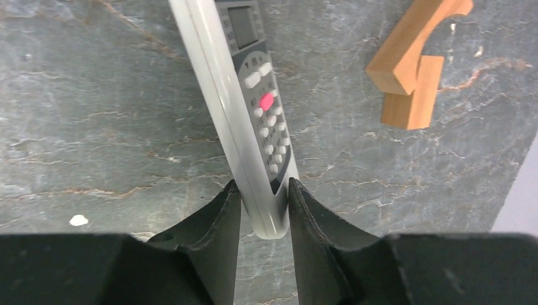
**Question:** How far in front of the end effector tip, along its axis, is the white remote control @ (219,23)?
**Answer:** 1.3 centimeters

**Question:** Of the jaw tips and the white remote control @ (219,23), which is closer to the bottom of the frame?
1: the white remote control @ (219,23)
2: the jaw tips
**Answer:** 2

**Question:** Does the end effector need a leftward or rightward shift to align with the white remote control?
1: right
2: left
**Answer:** 2

